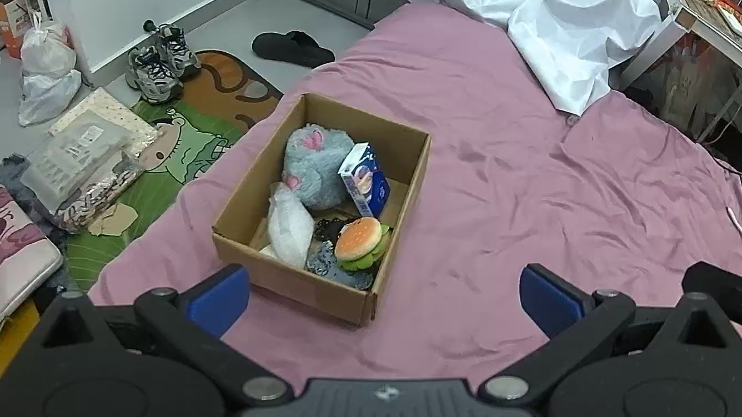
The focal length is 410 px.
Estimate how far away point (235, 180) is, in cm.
45.9
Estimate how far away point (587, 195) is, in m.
0.53
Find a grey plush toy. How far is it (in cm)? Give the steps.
Location: (314, 150)
Opposite edges: (284, 164), (337, 169)
Size in pixels = √((337 - 284)² + (169 - 164)²) = 53 px
Real size ≈ 5.6 cm
Distance from the camera = focal length · real size / size in pixels = 410 · 5.6 / 53 = 43.3 cm
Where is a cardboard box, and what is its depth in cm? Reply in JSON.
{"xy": [401, 147], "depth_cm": 45.8}
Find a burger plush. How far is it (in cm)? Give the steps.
Location: (364, 240)
Opposite edges: (362, 217), (362, 270)
Size in pixels = 270 - 217 = 53 px
Real size ≈ 5.0 cm
Distance from the camera = focal length · real size / size in pixels = 410 · 5.0 / 53 = 38.7 cm
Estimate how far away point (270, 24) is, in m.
1.46
